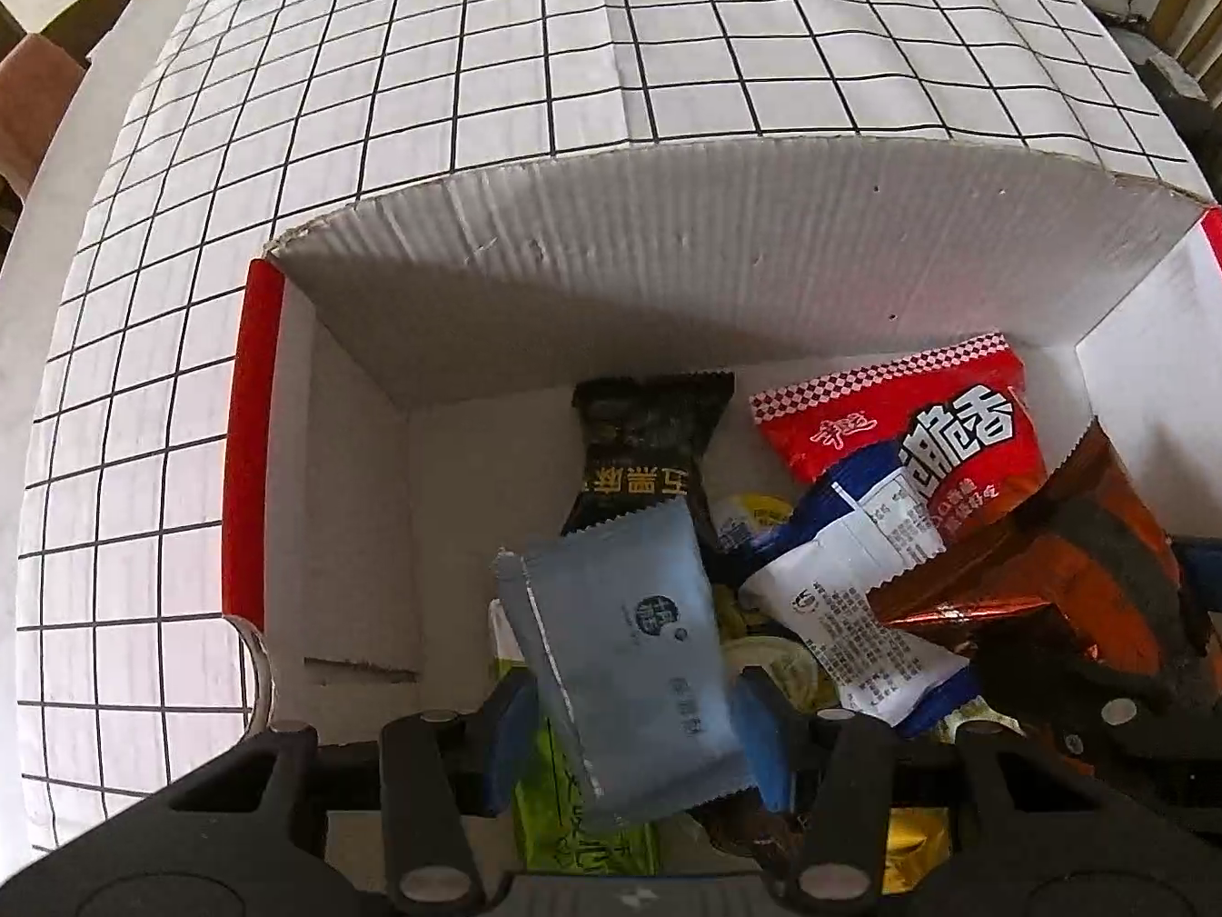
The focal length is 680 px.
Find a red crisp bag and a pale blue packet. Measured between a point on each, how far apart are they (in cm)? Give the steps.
Red crisp bag: at (909, 444), depth ≈ 20.3 cm
Pale blue packet: at (636, 672), depth ≈ 18.0 cm
Difference in the image plane ≈ 10.8 cm
Depth difference = 20.3 - 18.0 = 2.3 cm
Total distance = sqrt(difference in the image plane^2 + depth difference^2) = sqrt(10.8^2 + 2.3^2) = 11.0 cm
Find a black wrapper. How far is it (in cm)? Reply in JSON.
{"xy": [645, 453], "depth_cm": 20.1}
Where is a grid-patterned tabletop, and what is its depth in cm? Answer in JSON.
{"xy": [463, 54], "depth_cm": 29.8}
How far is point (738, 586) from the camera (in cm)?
19.8
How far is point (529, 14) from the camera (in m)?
0.303
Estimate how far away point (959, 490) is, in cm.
19.6
